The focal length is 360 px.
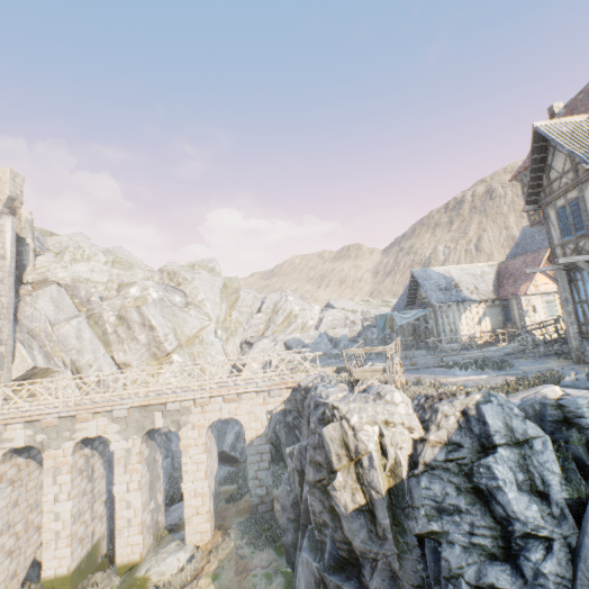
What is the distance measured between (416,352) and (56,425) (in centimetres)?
1903

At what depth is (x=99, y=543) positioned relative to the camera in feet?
65.0

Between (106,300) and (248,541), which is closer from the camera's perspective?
(248,541)

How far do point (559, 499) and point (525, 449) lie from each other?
3.42 ft

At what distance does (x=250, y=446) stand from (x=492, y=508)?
41.1 feet

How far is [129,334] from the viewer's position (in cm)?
3361

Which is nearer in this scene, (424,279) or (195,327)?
(424,279)

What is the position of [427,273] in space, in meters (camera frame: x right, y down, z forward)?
(10.85, -1.73, 28.68)

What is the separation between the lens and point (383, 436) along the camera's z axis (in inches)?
380

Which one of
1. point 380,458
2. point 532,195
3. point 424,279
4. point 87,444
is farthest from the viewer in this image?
point 424,279

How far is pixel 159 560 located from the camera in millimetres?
16883

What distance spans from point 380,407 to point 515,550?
13.0 ft

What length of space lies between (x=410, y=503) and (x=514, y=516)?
2115 millimetres

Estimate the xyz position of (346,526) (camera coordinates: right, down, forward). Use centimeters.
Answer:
(142, 613, 996)

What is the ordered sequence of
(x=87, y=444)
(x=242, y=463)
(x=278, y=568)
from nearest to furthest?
1. (x=278, y=568)
2. (x=87, y=444)
3. (x=242, y=463)

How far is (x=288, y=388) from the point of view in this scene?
18.6 meters

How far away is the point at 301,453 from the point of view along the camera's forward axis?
1421cm

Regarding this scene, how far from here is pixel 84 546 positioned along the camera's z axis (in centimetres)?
1832

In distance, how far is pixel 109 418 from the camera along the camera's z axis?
17749mm

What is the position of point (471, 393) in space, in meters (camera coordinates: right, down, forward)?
(4.70, 2.61, 9.54)

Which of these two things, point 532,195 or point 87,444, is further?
point 87,444

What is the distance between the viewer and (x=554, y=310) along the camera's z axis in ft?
82.0

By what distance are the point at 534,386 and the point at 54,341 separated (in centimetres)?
3049
